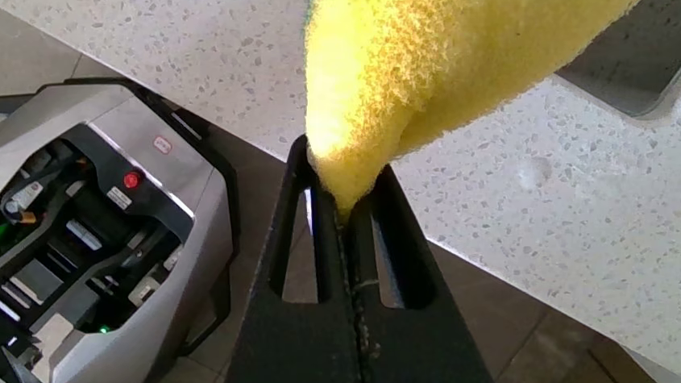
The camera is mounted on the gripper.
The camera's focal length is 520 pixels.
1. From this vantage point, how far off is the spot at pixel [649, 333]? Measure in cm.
Approximately 30 centimetres.
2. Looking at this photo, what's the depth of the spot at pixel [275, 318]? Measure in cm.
Approximately 8 centimetres.
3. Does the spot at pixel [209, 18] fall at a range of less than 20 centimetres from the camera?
Nope.
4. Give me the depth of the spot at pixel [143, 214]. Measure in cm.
Approximately 97 centimetres.
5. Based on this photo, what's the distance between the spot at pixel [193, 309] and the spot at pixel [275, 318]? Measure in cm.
Approximately 102 centimetres.
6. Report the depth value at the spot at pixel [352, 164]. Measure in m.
Approximately 0.10 metres.
